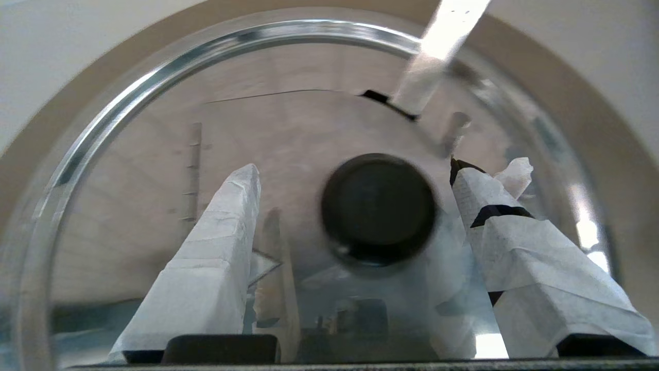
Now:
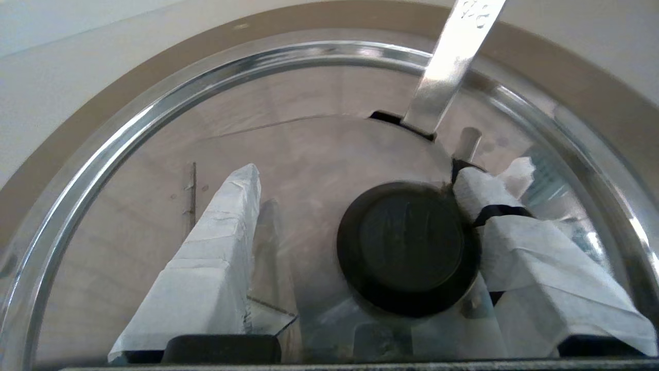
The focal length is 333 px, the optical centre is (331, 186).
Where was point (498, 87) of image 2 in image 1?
[483, 78]
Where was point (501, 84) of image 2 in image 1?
[485, 75]
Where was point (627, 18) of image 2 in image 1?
[614, 22]
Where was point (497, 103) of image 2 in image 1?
[480, 92]
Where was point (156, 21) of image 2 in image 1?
out of view
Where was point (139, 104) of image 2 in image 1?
[151, 64]
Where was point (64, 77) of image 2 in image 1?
[77, 30]
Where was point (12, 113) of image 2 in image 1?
[27, 61]
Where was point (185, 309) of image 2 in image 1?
on the gripper
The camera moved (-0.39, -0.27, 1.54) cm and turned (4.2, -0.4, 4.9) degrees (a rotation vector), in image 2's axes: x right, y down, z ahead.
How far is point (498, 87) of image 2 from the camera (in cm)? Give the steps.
In image 1: (483, 78)
Lens distortion: small
Corrected for the turn = (483, 78) rotated by (-4.2, 0.4, -4.9) degrees = (474, 92)
Parallax in x = 474 - 498 = -24 px
Pixels from centre = 474 - 331 = 143 px
Depth = (focal length * move right - pixels from centre * move ahead) / parallax = (333 * (-0.39) - 143 * 1.54) / (-24) = (-129.87 - 220.22) / (-24) = -350.09 / (-24) = 14.6 cm
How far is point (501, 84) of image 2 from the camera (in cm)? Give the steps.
In image 1: (485, 75)
Lens distortion: small
Corrected for the turn = (485, 75) rotated by (-4.2, 0.4, -4.9) degrees = (475, 89)
Parallax in x = 475 - 501 = -26 px
Pixels from centre = 475 - 331 = 144 px
Depth = (focal length * move right - pixels from centre * move ahead) / parallax = (333 * (-0.39) - 144 * 1.54) / (-26) = (-129.87 - 221.76) / (-26) = -351.63 / (-26) = 13.5 cm
